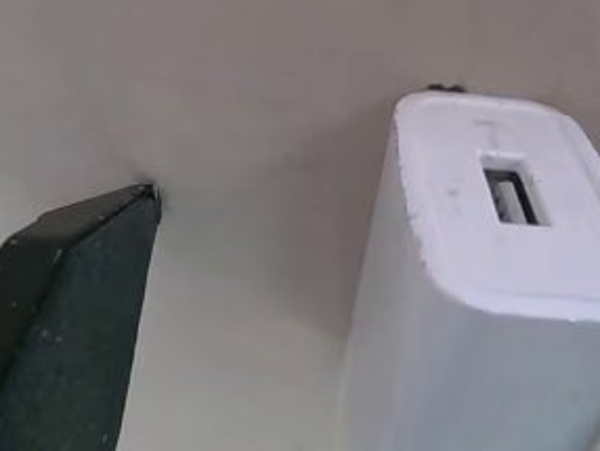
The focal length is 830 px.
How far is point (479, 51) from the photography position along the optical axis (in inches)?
3.71

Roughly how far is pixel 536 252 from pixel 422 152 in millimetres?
17

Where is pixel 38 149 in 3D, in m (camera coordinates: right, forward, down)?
(-0.031, 0.102, -0.009)

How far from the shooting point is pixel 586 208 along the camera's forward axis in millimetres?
82

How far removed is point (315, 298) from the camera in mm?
117

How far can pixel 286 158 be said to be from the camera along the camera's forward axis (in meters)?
0.103

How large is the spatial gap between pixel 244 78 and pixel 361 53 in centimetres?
1.4

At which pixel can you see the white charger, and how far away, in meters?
[506, 361], 0.073 meters

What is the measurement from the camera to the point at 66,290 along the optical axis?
0.243ft

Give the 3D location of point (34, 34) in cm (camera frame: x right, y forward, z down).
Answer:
(-2.9, 9.2, -2.1)

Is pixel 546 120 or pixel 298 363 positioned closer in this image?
pixel 546 120

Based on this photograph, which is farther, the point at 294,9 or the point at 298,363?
the point at 298,363

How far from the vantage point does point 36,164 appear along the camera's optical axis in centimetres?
10.3

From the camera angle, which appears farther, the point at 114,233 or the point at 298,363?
the point at 298,363

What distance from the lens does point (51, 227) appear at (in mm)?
81

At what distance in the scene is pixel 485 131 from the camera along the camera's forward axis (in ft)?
0.288

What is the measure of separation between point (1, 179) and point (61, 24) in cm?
2.3

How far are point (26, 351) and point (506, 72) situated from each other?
0.061 meters
